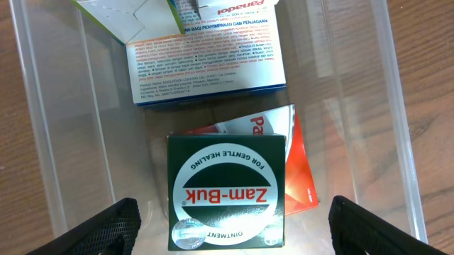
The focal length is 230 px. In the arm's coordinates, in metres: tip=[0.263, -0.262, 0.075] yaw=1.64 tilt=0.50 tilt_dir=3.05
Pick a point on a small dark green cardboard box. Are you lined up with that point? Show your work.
Small dark green cardboard box: at (225, 170)
Spot straight below the gripper: (222, 193)
Gap right in the picture ≈ 0.001 m
Gap up in the picture ≈ 0.012 m
Picture right, in the arm's axes = (cos(yaw), sin(yaw)) = (cos(1.64), sin(1.64)) = (-0.069, 0.998)
Picture up, in the arm's axes = (-sin(yaw), cos(yaw)) = (-0.998, -0.069)
Move = gap right · picture right + gap up · picture up = 0.001 · (-0.069, 0.998) + 0.012 · (-0.998, -0.069) = (-0.012, 0.000) m
Goal = tip + move = (0.263, -0.262) + (-0.012, 0.000) = (0.251, -0.262) m
Length of the move = √((-0.012)² + 0.000²) = 0.012 m
Lined up (within 0.02 m)? 0.012 < 0.02, so yes
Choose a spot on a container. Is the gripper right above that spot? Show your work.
Container: at (100, 135)
Spot straight below the gripper: (222, 193)
Gap right in the picture ≈ -0.090 m
Gap up in the picture ≈ 0.029 m
Picture right, in the arm's axes = (cos(yaw), sin(yaw)) = (cos(1.64), sin(1.64)) = (-0.069, 0.998)
Picture up, in the arm's axes = (-sin(yaw), cos(yaw)) = (-0.998, -0.069)
Move = gap right · picture right + gap up · picture up = -0.090 · (-0.069, 0.998) + 0.029 · (-0.998, -0.069) = (-0.023, -0.092) m
Goal = tip + move = (0.263, -0.262) + (-0.023, -0.092) = (0.240, -0.354) m
Length of the move = √((-0.023)² + (-0.092)²) = 0.095 m
Lined up (within 0.02 m)? 0.095 ≥ 0.02, so no
